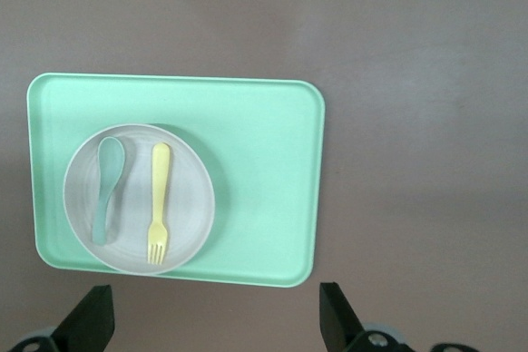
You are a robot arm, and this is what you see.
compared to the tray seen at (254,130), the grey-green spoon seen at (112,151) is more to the left in this shot.
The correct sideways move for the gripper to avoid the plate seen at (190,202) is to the right.
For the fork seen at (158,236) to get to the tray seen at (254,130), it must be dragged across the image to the right.
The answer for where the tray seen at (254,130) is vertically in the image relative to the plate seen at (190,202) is up.
